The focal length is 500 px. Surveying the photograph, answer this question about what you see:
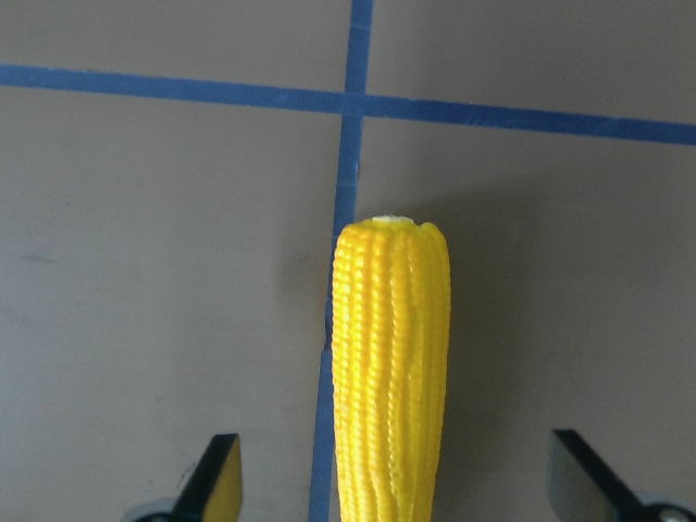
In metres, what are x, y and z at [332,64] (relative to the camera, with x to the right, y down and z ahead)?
(-0.010, -0.095, 0.243)

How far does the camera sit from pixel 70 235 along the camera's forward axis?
0.25 meters

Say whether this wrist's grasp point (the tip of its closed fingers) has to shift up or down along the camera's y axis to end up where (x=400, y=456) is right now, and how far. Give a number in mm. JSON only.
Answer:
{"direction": "down", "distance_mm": 26}

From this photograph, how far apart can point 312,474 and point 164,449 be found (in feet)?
0.26

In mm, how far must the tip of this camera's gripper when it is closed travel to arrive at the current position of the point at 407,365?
60

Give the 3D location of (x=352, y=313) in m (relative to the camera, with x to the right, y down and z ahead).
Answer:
(0.000, 0.023, 0.220)

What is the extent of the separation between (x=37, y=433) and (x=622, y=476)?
311 mm

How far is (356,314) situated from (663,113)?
0.18m

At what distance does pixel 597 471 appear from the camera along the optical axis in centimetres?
12.0

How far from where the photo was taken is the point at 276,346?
259 mm

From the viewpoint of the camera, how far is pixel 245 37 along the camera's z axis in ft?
0.79

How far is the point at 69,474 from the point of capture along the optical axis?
0.878ft

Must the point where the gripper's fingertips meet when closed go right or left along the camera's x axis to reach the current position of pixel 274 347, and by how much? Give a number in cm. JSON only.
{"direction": "left", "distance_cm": 5.2}

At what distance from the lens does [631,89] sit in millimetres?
244

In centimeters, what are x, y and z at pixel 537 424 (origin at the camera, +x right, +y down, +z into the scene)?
(9.7, 8.6, 26.3)

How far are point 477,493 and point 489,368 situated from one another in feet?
0.23

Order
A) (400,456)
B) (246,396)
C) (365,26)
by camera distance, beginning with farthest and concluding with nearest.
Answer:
(246,396) > (365,26) > (400,456)

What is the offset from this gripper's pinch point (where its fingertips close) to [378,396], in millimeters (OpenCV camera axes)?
(0, 0, 57)

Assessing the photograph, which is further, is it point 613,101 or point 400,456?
point 613,101

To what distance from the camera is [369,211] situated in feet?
0.82

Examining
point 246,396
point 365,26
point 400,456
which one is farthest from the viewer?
point 246,396

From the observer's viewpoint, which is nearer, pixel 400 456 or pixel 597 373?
pixel 400 456

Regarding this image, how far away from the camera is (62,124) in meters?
0.25

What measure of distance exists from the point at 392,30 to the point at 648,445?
0.25 m

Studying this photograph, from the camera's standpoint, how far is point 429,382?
0.22 meters
